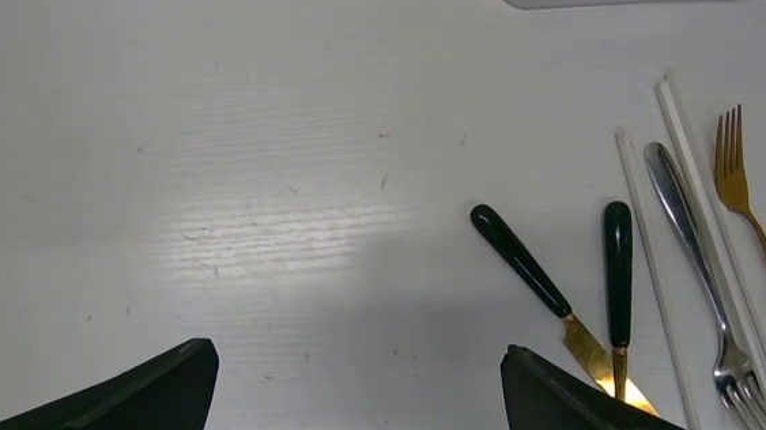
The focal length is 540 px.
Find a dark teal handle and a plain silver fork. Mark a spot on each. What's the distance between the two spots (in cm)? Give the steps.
Dark teal handle: pixel (617, 215), depth ≈ 30.2 cm
Plain silver fork: pixel (738, 385), depth ≈ 31.6 cm
Offset in the image plane ≈ 12.7 cm
Depth offset = 31.6 − 30.2 = 1.4 cm
Distance = √(offset in the image plane² + depth offset²) = √(12.7² + 1.4²) = 12.8 cm
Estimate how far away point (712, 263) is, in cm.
31.0
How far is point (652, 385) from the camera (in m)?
0.317
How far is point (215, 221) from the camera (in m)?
0.308
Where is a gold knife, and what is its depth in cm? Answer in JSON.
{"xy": [581, 343], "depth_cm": 31.2}
